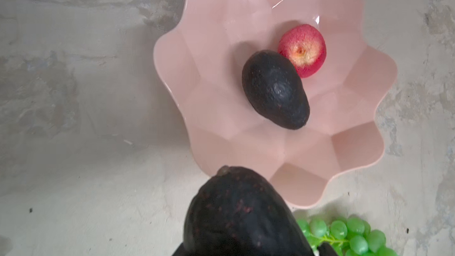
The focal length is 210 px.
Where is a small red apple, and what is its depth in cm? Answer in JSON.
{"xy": [301, 46], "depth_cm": 23.5}
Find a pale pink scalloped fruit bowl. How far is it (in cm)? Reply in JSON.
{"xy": [245, 5], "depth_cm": 24.6}
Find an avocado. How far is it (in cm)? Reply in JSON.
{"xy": [272, 84], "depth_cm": 20.9}
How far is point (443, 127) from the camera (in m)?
0.342
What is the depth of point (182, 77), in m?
0.195
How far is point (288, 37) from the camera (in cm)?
24.3
